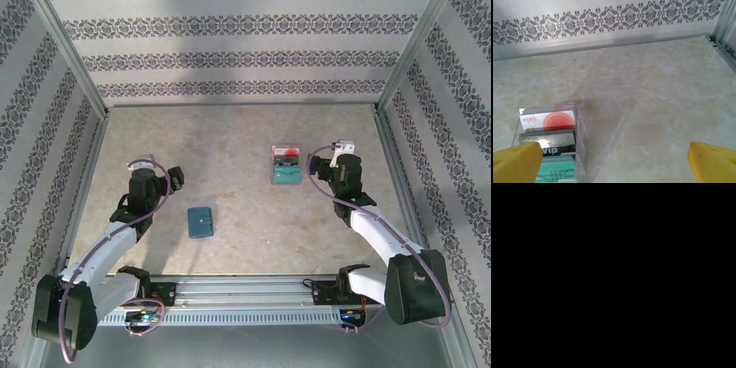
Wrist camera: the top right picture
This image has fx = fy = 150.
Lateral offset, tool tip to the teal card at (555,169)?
8.1 cm to the left
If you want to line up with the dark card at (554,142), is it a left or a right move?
Left
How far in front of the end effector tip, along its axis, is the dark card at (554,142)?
10.0 cm
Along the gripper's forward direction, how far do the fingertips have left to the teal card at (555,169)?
7.0 cm
